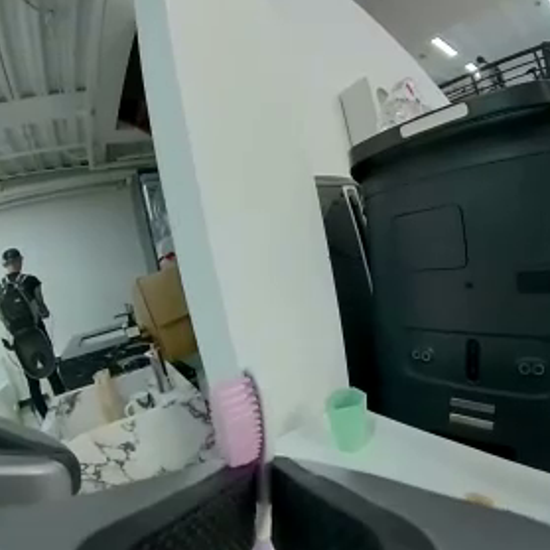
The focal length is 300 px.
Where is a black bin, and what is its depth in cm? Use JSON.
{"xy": [489, 198], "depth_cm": 43.2}
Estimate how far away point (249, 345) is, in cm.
48.7
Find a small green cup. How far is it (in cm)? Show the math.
Position in the image: (345, 403)
Edges: (343, 388), (354, 450)
Apparent span = √((354 - 343)² + (450 - 388)²) = 63 px
Physical span ≈ 10.5 cm
Depth = focal length × physical span / apparent span = 300 × 10.5 / 63 = 50.0 cm
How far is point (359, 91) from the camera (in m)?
1.720
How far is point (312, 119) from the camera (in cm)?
178.0
